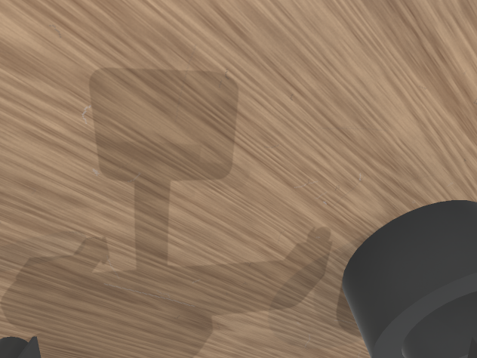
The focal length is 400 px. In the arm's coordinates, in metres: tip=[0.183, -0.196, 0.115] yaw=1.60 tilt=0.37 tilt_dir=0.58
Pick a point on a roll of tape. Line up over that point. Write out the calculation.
Roll of tape: pixel (438, 273)
Going straight down, the gripper lands at: (215, 135)
Error right in the picture ≈ 0.104 m
Error up in the picture ≈ -0.069 m
Picture right, in the arm's axes = (cos(yaw), sin(yaw)) = (cos(1.60), sin(1.60)) = (-0.029, 1.000)
Picture up, in the arm's axes = (-sin(yaw), cos(yaw)) = (-1.000, -0.029)
Move = error right × picture right + error up × picture up = 0.104 × (-0.029, 1.000) + (-0.069) × (-1.000, -0.029) = (0.066, 0.106) m
Target = tip + move = (0.183, -0.196) + (0.066, 0.106) = (0.249, -0.090) m
Length of the move = √(0.066² + 0.106²) = 0.125 m
Lined up before the move (within 0.02 m)? 0.125 ≥ 0.02, so no
